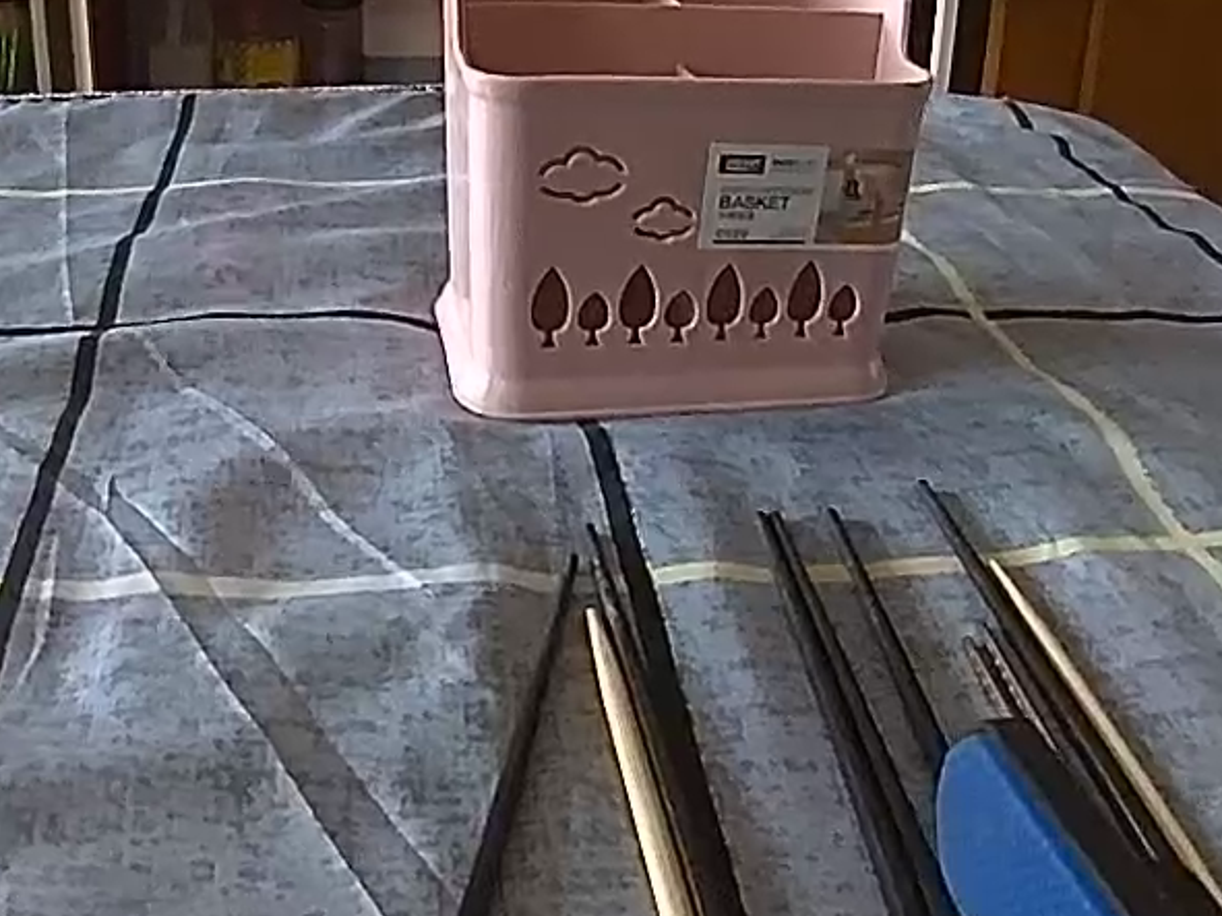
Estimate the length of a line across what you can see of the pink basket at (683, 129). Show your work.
Real size ≈ 14.5 cm
Edges: (450, 174), (909, 177)
Apparent size = √((909 − 450)² + (177 − 174)²) = 459 px
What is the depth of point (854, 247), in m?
0.40
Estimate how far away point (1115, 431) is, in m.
0.38
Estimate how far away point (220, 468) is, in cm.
36.2
